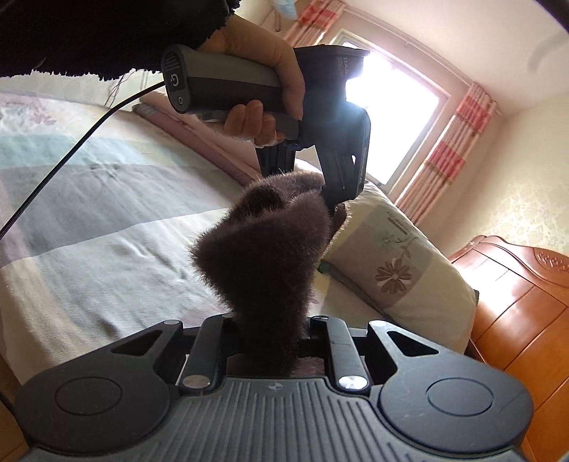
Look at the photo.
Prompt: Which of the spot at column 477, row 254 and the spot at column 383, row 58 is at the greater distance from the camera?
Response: the spot at column 383, row 58

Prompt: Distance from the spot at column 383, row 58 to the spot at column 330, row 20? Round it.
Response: 74 cm

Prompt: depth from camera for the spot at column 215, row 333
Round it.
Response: 8 cm

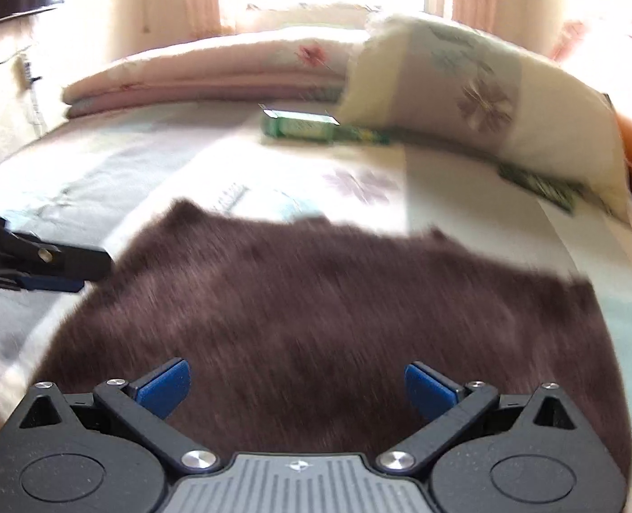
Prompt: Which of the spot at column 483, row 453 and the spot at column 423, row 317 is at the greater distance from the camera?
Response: the spot at column 423, row 317

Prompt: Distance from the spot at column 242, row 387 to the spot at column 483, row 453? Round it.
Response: 15 cm

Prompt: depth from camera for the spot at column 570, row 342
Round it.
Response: 20 cm

